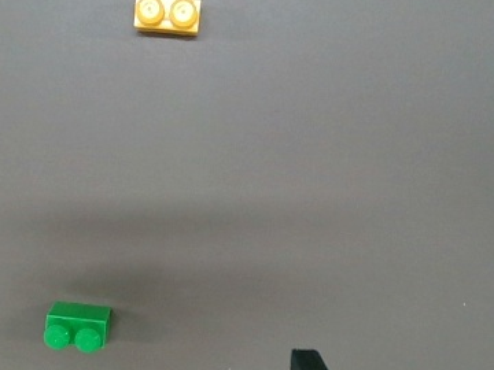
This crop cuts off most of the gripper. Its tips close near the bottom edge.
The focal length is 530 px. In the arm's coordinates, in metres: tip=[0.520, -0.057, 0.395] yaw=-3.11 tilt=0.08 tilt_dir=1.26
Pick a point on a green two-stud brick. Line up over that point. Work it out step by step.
Green two-stud brick: pixel (78, 326)
Going straight down, the gripper lands at: (169, 157)
Offset right in the picture ≈ -0.094 m
Offset up in the picture ≈ -0.167 m
Picture right, in the arm's axes = (cos(yaw), sin(yaw)) = (cos(-3.11), sin(-3.11)) = (-1.000, -0.032)
Picture up, in the arm's axes = (-sin(yaw), cos(yaw)) = (0.032, -1.000)
Move = offset right × picture right + offset up × picture up = -0.094 × (-1.000, -0.032) + (-0.167) × (0.032, -1.000) = (0.089, 0.170) m
New position = tip + move = (0.520, -0.057) + (0.089, 0.170) = (0.609, 0.113) m
Length of the move = √(0.089² + 0.170²) = 0.192 m
Lined up to begin with (within 0.02 m)? 0.192 ≥ 0.02, so no
